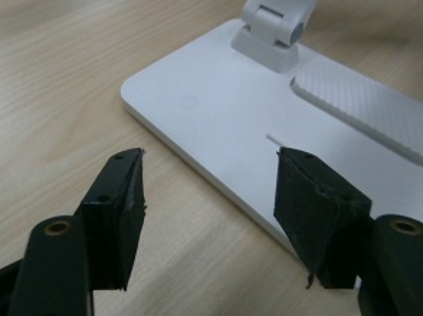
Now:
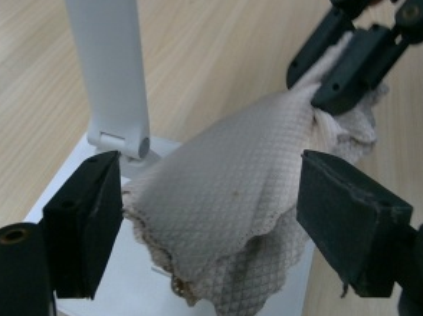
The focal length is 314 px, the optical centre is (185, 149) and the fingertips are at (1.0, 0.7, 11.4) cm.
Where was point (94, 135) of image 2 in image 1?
[251, 7]
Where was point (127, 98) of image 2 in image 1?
out of view
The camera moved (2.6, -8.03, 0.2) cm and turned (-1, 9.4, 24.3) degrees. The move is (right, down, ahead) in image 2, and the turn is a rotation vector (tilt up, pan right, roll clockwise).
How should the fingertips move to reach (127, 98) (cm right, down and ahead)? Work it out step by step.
In image 1: out of view, so can't triangulate
Depth ≈ 17.3 cm
Right of the camera = (x − centre x) × depth ÷ focal length = (127 − 185) × 17.3 ÷ 314 = -3.2 cm
Down from the camera = (y − centre y) × depth ÷ focal length = (98 − 149) × 17.3 ÷ 314 = -2.8 cm
Offset = (right, down, depth) − fingertips = (-3.2, -2.8, 17.3) − (1.0, 0.7, 11.4) = (-4.2, -3.5, 5.9) cm
Between the fingers? no
